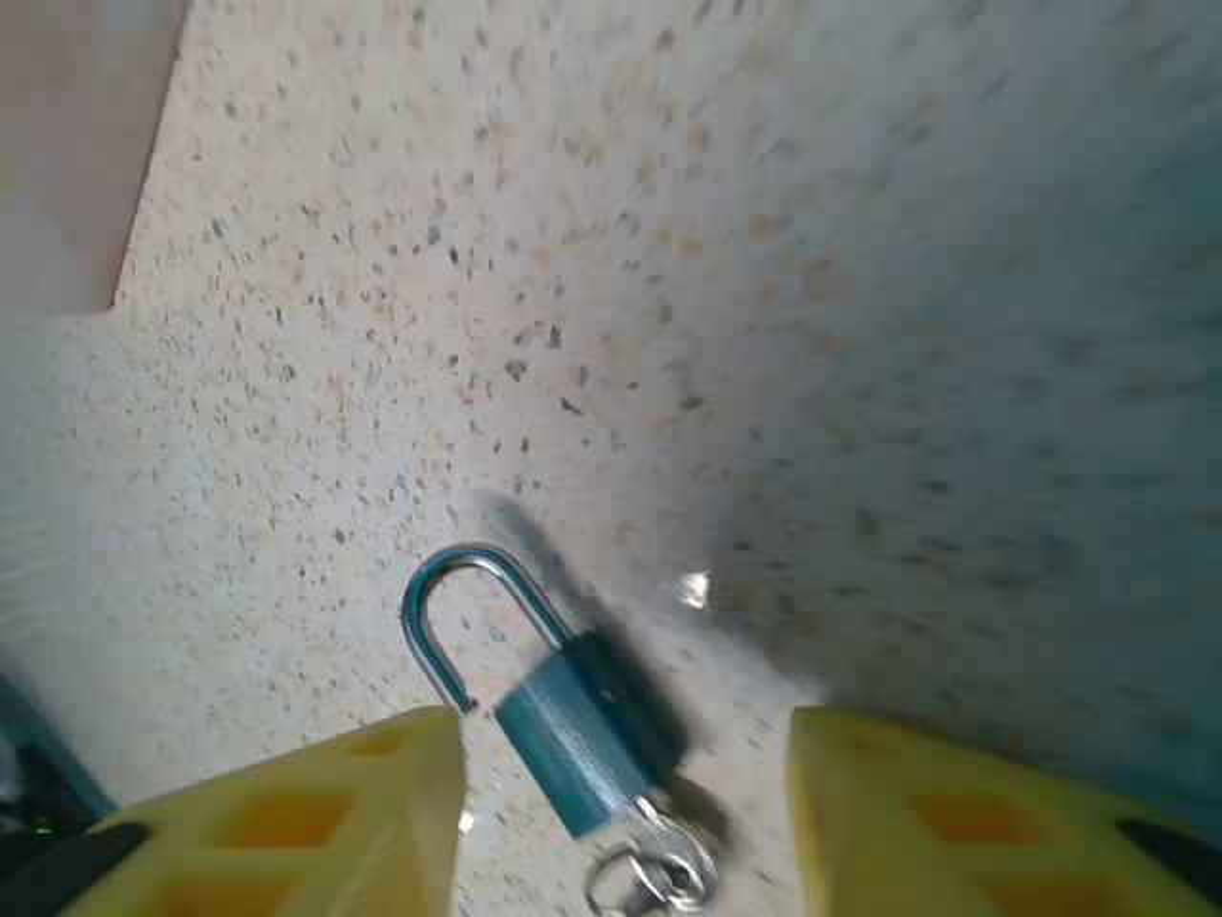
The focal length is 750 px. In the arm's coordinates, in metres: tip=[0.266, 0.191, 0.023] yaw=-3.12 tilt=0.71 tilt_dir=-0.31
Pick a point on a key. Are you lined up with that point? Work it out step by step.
Key: pixel (648, 877)
Going straight down, the gripper lands at: (698, 689)
Gap right in the image ~ -0.008 m
Gap up in the image ~ -0.036 m
Image right, in the arm's axes = (cos(yaw), sin(yaw)) = (cos(-3.12), sin(-3.12)) = (-1.000, -0.022)
Image up, in the arm's axes = (-sin(yaw), cos(yaw)) = (0.022, -1.000)
Move = gap right * image right + gap up * image up = -0.008 * (-1.000, -0.022) + (-0.036) * (0.022, -1.000) = (0.007, 0.036) m
Target = tip + move = (0.266, 0.191) + (0.007, 0.036) = (0.273, 0.227) m
Length of the move = sqrt(0.007**2 + 0.036**2) = 0.037 m
Lined up (within 0.02 m)? 0.037 >= 0.02, so no
